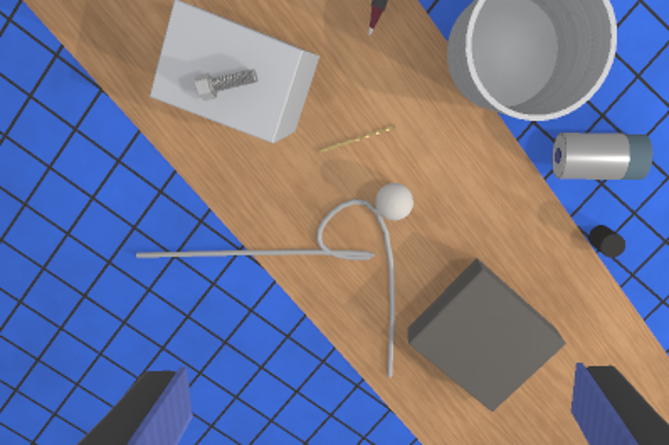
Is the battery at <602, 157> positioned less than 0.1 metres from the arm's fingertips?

Nope

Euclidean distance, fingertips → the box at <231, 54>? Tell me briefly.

approx 0.260 metres

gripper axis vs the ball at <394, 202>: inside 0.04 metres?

Yep

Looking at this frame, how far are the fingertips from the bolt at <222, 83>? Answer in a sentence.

It measures 0.248 metres.

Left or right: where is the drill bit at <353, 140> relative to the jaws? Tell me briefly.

Confirmed: left.

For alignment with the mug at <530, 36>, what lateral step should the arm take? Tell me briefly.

Roughly 0.104 metres right.

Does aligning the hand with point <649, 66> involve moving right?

Yep

